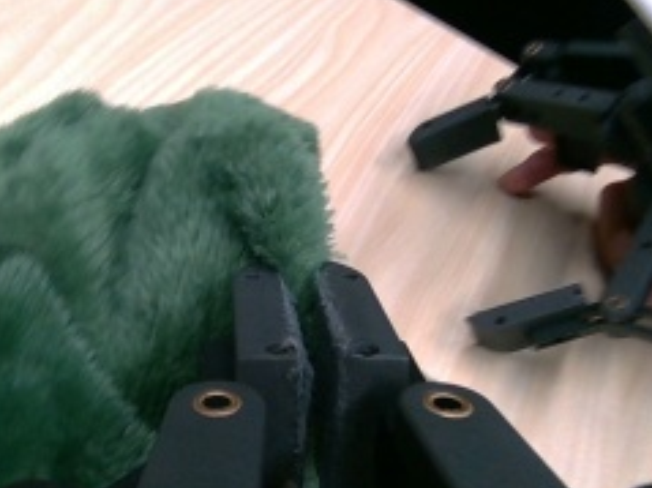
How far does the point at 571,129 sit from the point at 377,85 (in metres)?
0.105

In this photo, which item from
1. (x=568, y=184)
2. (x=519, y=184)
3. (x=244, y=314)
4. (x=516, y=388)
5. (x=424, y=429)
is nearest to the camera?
(x=424, y=429)

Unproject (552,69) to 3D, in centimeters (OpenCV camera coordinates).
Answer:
(9.7, -7.5, 27.6)

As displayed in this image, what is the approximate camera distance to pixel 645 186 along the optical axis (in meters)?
0.236

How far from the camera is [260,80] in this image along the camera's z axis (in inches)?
11.61

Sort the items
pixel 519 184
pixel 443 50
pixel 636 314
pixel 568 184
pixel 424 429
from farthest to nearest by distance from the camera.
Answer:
pixel 443 50 → pixel 568 184 → pixel 519 184 → pixel 636 314 → pixel 424 429

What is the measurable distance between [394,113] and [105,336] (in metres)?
0.240

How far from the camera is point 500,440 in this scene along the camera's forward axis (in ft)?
0.224

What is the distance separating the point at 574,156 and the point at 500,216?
0.132 feet

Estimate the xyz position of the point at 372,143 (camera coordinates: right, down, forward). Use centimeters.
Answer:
(2.1, -4.9, 29.7)

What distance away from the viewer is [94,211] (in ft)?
0.373

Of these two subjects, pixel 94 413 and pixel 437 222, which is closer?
pixel 94 413

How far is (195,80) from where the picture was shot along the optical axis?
0.277 meters

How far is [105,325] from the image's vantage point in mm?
108

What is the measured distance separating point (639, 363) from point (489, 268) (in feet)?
0.240

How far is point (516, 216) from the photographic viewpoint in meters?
0.301

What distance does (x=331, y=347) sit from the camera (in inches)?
3.41

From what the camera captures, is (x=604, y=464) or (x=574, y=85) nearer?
(x=604, y=464)

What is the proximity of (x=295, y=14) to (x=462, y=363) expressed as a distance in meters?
0.220

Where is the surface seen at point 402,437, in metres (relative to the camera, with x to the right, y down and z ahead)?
(0.009, 0.023, 0.072)

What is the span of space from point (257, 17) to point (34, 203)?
251 millimetres

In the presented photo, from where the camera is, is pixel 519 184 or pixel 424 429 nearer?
pixel 424 429

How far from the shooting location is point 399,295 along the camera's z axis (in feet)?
0.792
